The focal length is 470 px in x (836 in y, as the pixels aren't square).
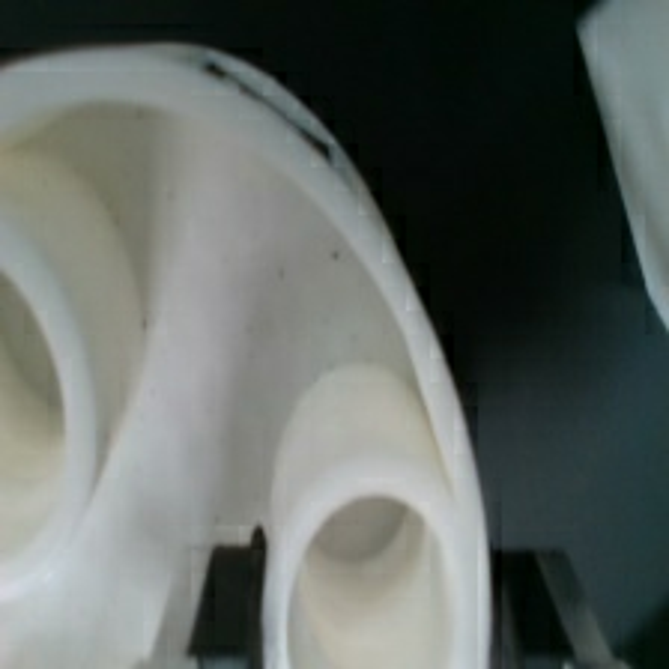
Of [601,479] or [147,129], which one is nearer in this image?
[147,129]

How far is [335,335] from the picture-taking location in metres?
0.080

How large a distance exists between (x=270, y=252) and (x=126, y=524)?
1.53 inches

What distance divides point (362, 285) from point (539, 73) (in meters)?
0.040

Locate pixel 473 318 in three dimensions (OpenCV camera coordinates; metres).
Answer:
(0.027, -0.001, 0.093)

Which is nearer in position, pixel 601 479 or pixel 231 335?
pixel 231 335

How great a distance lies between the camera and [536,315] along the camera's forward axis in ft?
0.308

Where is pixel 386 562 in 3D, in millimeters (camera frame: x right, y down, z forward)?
(9, 24, 85)

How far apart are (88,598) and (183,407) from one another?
28 mm

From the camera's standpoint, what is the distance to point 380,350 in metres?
0.080

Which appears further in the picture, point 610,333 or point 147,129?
point 610,333

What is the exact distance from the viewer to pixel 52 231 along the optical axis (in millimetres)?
70

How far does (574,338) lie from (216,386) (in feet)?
0.230

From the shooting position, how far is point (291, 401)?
8.2 centimetres

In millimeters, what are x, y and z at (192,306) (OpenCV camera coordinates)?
(-25, -2, 79)

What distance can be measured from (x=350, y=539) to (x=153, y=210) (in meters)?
0.046

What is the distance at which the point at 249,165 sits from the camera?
0.074m

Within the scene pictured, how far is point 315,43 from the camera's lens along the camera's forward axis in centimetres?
8.3

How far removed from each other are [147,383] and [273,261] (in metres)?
0.025

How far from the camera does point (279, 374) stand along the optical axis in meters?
0.081

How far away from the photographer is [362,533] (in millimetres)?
86
